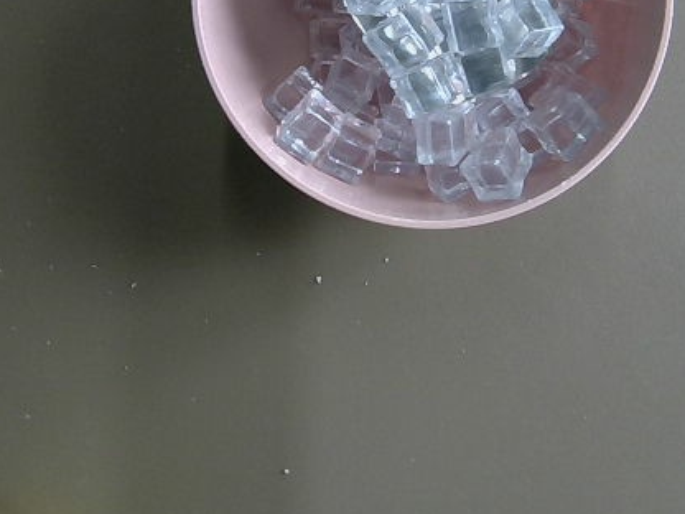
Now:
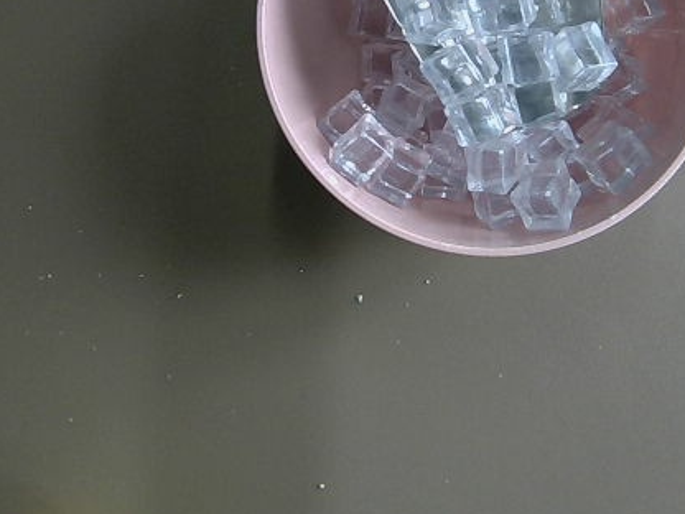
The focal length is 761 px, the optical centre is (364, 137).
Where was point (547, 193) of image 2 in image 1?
[496, 162]
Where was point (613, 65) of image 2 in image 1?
[559, 28]
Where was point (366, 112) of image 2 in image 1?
[313, 88]
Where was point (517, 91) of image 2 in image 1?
[464, 59]
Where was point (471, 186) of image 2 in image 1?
[421, 159]
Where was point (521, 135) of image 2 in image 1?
[470, 105]
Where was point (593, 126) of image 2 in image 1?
[544, 93]
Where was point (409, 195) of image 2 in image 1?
[360, 171]
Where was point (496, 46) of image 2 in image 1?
[441, 14]
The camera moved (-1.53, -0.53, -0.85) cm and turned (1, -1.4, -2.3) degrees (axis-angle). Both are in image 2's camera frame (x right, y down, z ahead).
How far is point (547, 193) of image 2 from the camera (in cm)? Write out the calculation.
Same point in image 1: (496, 162)
Lens distortion: small
Without the rotation = (496, 162) rotated by (-1, 1.4, 2.3) degrees = (514, 181)
Shift in x = 514 - 547 = -33 px
Pixels from centre = 514 - 364 = 150 px
Depth = (focal length * move right - pixels from centre * move ahead) / shift = (761 * (-1.53) - 150 * (-0.85)) / (-33) = (-1164.33 - (-127.5)) / (-33) = -1036.83 / (-33) = 31.4 cm
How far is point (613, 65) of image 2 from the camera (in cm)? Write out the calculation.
Same point in image 1: (559, 28)
Lens distortion: small
Without the rotation = (559, 28) rotated by (-1, 1.4, 2.3) degrees = (582, 49)
Shift in x = 582 - 613 = -31 px
Pixels from centre = 582 - 364 = 218 px
Depth = (focal length * move right - pixels from centre * move ahead) / shift = (761 * (-1.53) - 218 * (-0.85)) / (-31) = (-1164.33 - (-185.3)) / (-31) = -979.03 / (-31) = 31.6 cm
